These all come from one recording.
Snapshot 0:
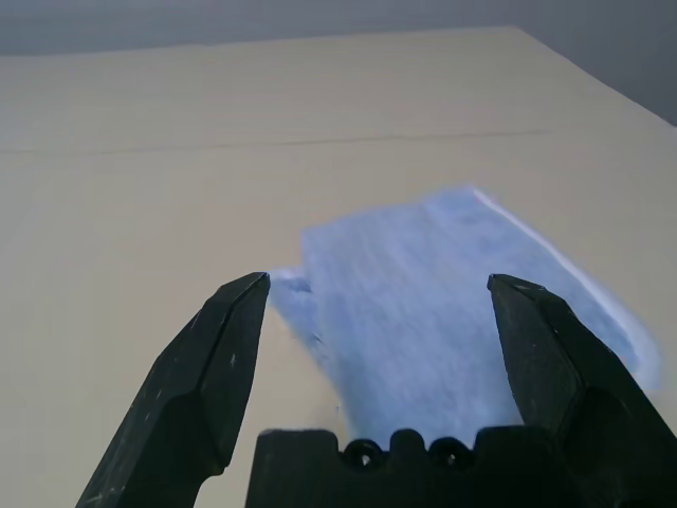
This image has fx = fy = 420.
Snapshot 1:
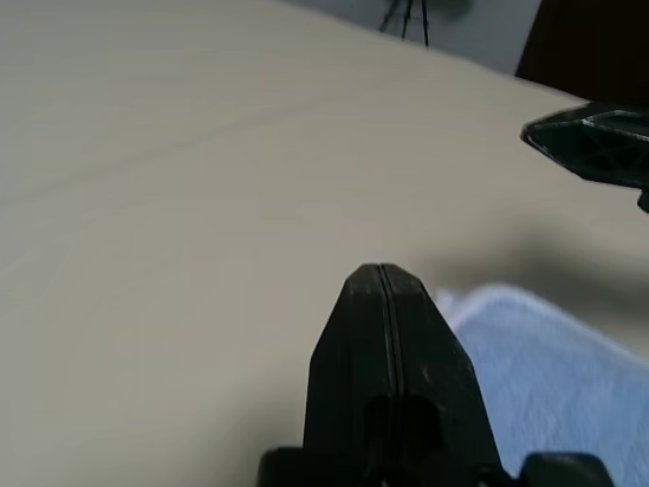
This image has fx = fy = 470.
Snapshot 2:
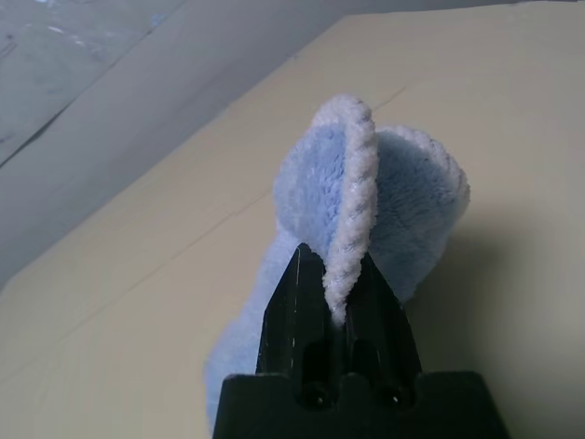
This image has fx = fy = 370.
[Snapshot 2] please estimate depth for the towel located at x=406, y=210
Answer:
128 mm
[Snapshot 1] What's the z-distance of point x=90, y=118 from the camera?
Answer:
439 mm
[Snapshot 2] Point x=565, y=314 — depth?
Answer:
150 mm
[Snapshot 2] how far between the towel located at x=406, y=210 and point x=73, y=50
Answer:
795 mm
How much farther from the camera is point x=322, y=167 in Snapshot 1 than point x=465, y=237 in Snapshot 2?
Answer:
208 mm
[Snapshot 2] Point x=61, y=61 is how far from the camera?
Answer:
697 mm
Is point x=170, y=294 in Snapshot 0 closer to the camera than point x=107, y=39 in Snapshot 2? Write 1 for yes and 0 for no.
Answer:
1
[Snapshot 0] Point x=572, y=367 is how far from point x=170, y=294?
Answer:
238 mm
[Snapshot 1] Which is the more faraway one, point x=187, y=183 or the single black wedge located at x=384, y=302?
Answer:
point x=187, y=183
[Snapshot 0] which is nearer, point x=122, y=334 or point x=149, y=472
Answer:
point x=149, y=472
